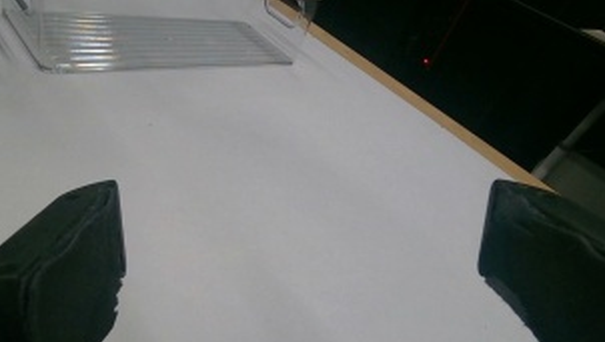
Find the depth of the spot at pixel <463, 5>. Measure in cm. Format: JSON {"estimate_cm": 188.1}
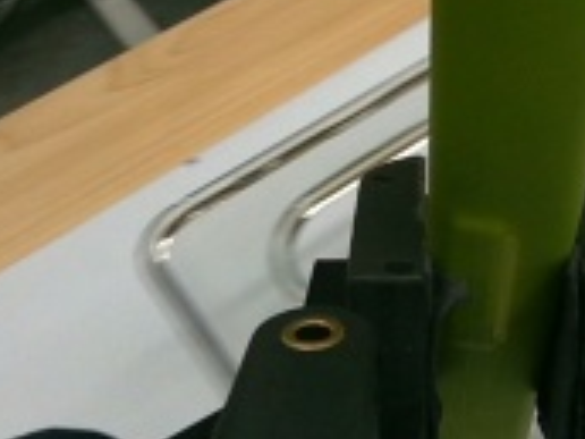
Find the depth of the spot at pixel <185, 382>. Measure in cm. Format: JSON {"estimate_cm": 19.8}
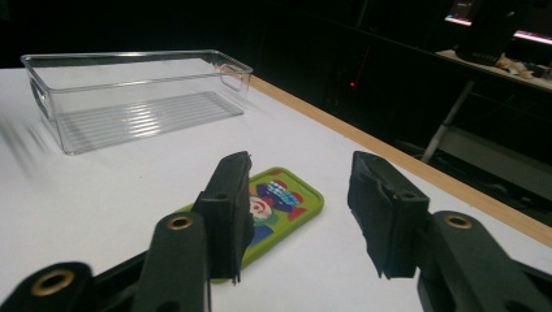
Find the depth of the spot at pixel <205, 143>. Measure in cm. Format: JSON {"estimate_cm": 36.7}
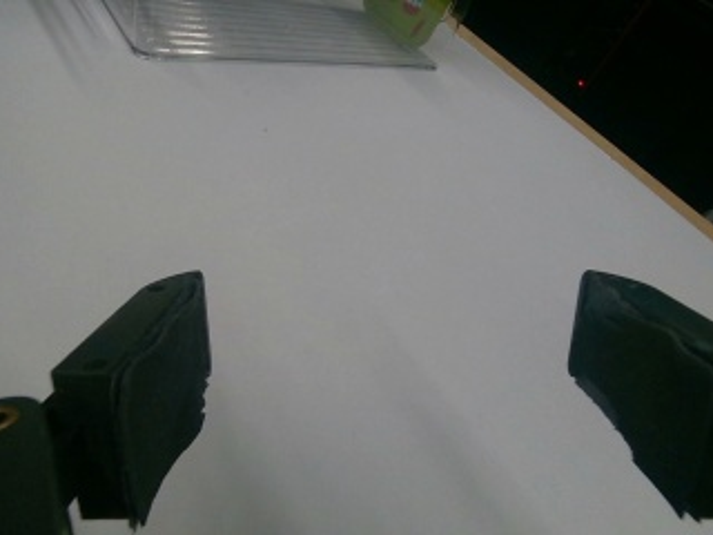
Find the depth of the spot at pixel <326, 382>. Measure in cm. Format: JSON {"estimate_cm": 17.3}
